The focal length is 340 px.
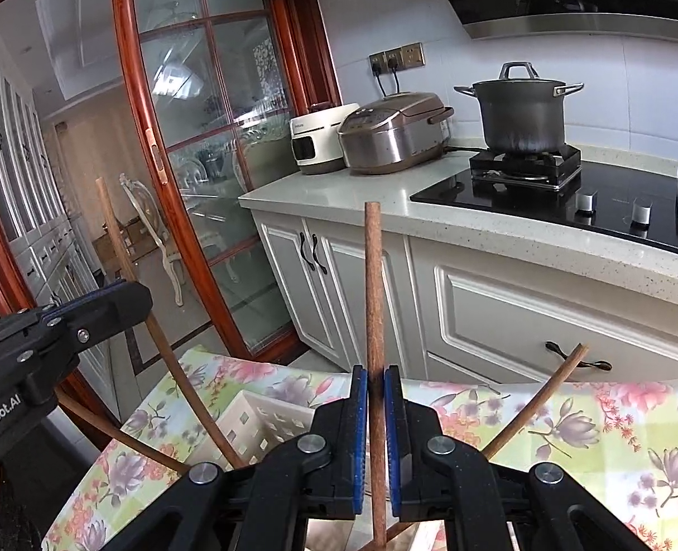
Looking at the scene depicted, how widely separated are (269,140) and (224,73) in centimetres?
37.7

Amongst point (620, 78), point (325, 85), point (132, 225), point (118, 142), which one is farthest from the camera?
point (132, 225)

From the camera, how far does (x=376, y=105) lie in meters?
0.915

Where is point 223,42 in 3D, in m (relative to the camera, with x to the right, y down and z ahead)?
(-0.511, -0.978, 1.151)

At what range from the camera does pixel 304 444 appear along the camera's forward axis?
0.077 metres

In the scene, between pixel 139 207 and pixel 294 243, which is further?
pixel 139 207

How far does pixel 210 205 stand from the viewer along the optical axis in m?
1.340

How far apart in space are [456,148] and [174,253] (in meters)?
2.107

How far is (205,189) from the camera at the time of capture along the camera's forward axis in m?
1.306

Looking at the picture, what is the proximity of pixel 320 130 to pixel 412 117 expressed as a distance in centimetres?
34.5

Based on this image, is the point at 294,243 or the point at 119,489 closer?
the point at 119,489

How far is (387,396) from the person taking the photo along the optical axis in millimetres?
103

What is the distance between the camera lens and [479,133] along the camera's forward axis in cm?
100.6

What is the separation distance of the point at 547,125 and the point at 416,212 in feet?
1.096

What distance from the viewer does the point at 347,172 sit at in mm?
1107

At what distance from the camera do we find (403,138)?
889mm

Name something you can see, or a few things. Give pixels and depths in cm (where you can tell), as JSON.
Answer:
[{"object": "floral cloth", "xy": [623, 427], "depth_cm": 23.9}, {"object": "white basket", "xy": [260, 424]}]

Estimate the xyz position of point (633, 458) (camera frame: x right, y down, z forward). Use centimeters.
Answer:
(28.2, 17.6, 20.6)
